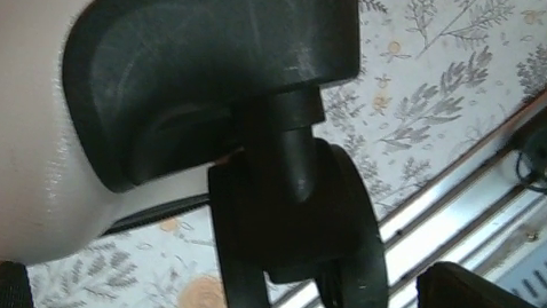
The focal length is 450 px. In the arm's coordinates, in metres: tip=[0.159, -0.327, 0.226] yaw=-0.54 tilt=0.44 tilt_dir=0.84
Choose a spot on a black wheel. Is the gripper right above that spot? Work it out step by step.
Black wheel: pixel (367, 301)
Spot straight below the gripper: (195, 166)
Gap right in the picture ≈ 0.033 m
Gap up in the picture ≈ -0.007 m
Picture right, in the arm's axes = (cos(yaw), sin(yaw)) = (cos(-0.54), sin(-0.54)) = (0.858, -0.514)
Picture up, in the arm's axes = (-sin(yaw), cos(yaw)) = (0.514, 0.858)
Move = gap right × picture right + gap up × picture up = 0.033 × (0.858, -0.514) + (-0.007) × (0.514, 0.858) = (0.025, -0.023) m
New position = tip + move = (0.159, -0.327) + (0.025, -0.023) = (0.184, -0.350) m
Length of the move = √(0.025² + (-0.023)²) = 0.034 m
Lined up (within 0.02 m)? 0.034 ≥ 0.02, so no
